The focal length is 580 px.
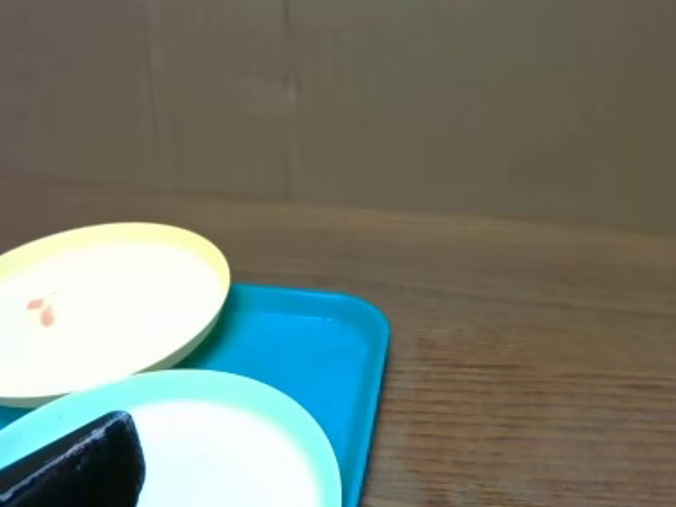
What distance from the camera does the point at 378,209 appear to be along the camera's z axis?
63.5 cm

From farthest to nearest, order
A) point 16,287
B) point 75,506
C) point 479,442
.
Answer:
point 16,287, point 479,442, point 75,506

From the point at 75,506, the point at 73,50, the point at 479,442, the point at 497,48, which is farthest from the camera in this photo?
the point at 73,50

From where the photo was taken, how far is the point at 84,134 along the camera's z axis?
2.222 ft

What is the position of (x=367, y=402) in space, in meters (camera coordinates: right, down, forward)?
(0.019, 0.090, 0.354)

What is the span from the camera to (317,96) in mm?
603

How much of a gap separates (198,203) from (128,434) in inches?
22.43

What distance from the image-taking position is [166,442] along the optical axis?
1.101 ft

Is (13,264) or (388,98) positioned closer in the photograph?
(13,264)

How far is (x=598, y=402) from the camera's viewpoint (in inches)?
14.10

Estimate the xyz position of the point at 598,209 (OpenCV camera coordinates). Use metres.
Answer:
(0.281, -0.048, 0.590)

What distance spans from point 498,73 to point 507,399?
335 millimetres

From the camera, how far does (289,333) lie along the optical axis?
0.429 meters

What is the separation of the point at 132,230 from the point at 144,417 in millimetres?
193

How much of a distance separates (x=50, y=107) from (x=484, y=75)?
0.472m

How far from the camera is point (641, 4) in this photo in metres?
0.494

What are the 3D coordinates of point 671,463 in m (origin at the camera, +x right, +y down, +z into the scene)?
(0.192, 0.121, 0.312)

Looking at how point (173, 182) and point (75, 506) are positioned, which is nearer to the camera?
point (75, 506)

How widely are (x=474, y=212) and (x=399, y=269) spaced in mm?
154

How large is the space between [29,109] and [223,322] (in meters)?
0.404

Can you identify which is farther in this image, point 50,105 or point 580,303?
point 50,105

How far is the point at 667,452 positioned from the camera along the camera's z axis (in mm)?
319

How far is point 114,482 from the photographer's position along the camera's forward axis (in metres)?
0.094
